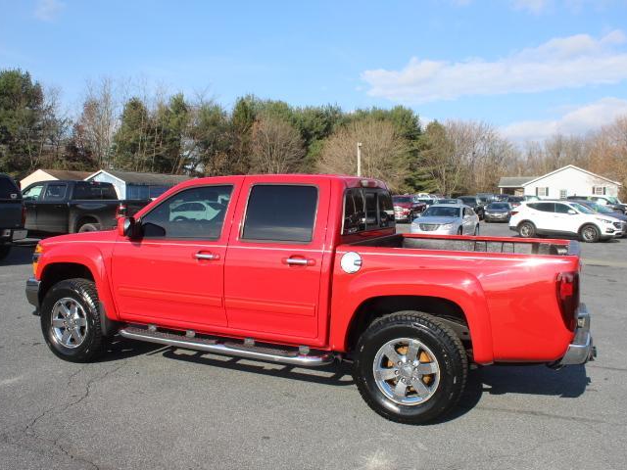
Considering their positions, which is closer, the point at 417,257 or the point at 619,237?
the point at 417,257

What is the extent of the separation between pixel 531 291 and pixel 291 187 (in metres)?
2.05

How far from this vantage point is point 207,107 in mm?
58393

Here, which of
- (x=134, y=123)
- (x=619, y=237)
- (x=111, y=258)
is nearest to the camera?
(x=111, y=258)

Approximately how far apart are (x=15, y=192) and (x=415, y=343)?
1117 centimetres

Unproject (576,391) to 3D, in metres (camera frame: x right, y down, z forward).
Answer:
(2.32, 1.38, 4.62)

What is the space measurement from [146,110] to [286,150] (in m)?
16.1

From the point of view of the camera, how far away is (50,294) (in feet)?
17.3

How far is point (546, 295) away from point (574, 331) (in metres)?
0.39

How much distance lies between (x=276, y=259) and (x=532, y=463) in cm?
228

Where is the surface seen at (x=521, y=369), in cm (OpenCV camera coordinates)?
(206, 133, 518)

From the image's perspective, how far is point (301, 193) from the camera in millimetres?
4410

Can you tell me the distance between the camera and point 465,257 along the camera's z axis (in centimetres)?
375

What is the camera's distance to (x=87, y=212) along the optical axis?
14.3 metres

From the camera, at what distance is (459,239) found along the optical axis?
17.3 ft

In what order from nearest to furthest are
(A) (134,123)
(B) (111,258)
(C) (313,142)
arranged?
(B) (111,258), (A) (134,123), (C) (313,142)

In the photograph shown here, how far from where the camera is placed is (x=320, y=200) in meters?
4.31

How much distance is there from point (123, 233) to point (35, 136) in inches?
2023

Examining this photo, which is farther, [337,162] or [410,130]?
[410,130]

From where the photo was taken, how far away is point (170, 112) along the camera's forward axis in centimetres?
5522

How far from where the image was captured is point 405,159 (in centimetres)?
6104

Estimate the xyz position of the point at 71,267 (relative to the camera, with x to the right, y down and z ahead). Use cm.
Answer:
(-251, 34, 541)

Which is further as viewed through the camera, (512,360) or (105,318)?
(105,318)
